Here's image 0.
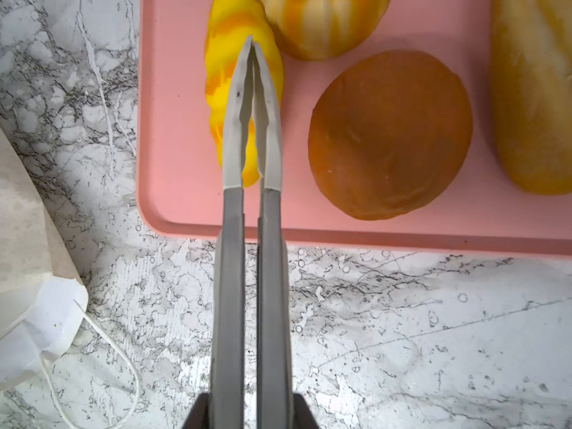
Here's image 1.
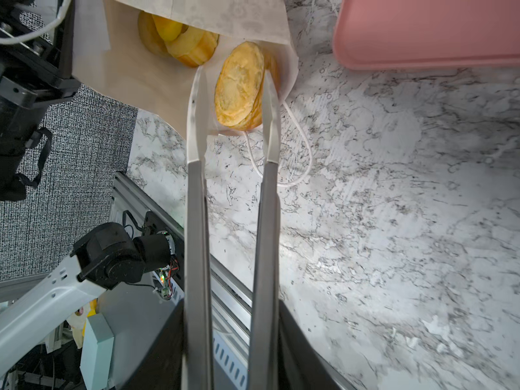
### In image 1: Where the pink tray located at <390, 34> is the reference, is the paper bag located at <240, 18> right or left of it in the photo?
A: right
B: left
B

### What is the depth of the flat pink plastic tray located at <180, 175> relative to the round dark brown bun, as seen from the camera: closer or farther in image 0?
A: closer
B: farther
B

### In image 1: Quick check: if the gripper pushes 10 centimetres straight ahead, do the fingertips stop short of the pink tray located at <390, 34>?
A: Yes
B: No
A

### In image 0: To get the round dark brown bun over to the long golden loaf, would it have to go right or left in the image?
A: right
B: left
A

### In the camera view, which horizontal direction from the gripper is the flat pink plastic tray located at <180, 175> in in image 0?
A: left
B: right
A

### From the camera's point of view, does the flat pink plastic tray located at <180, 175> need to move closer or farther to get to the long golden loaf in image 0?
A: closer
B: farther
A

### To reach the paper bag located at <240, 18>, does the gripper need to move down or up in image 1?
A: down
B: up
B

